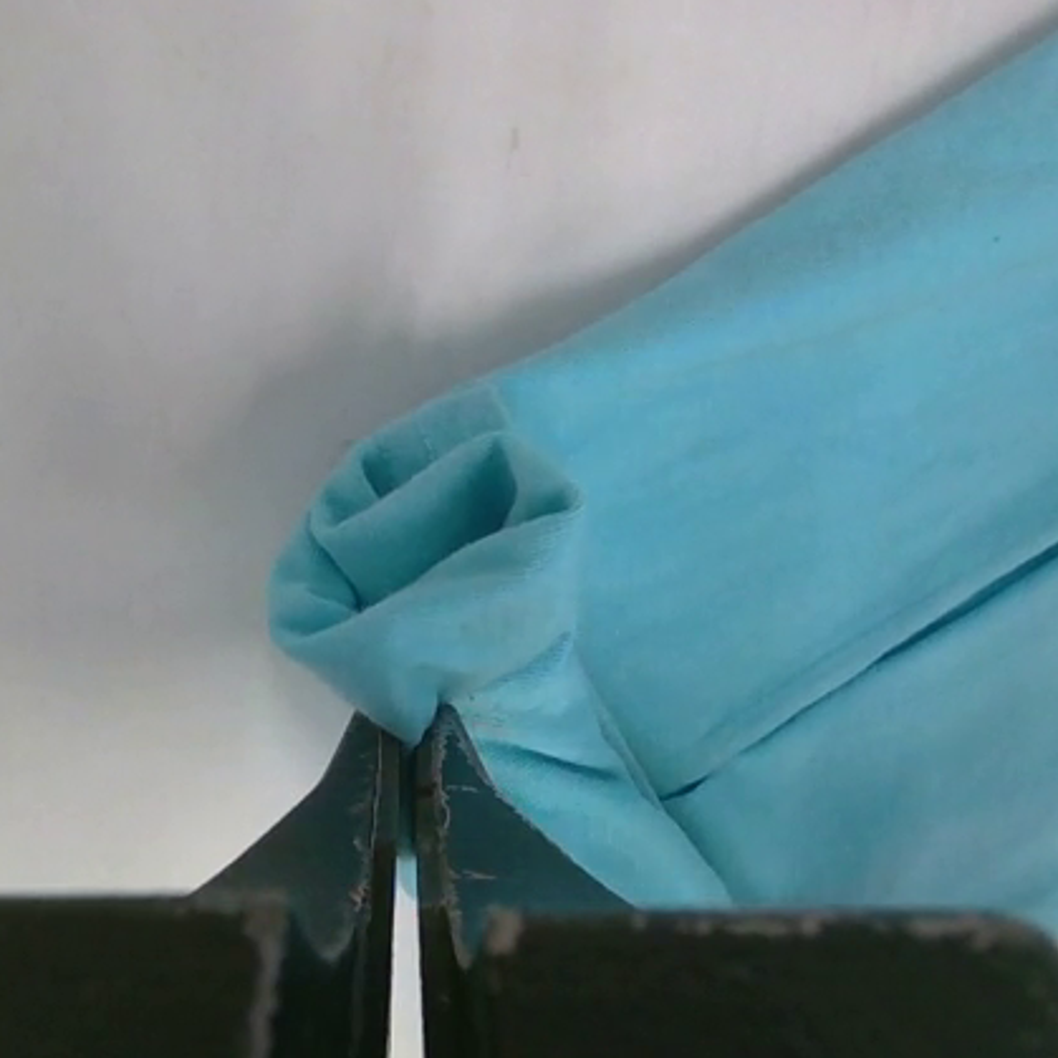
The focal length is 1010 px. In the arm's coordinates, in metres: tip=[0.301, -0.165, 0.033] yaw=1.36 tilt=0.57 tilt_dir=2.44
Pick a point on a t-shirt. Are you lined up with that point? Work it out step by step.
T-shirt: pixel (867, 473)
Where the gripper would land: (361, 626)
Error right in the image ≈ 0.094 m
Error up in the image ≈ 0.018 m
Image right, in the arm's axes = (cos(yaw), sin(yaw)) = (cos(1.36), sin(1.36)) = (0.209, 0.978)
Image up, in the arm's axes = (-sin(yaw), cos(yaw)) = (-0.978, 0.209)
Move = error right * image right + error up * image up = 0.094 * (0.209, 0.978) + 0.018 * (-0.978, 0.209) = (0.002, 0.096) m
Target = tip + move = (0.301, -0.165) + (0.002, 0.096) = (0.303, -0.069) m
Distance to move = sqrt(0.002^2 + 0.096^2) = 0.096 m
Lined up (within 0.02 m)? 0.096 >= 0.02, so no
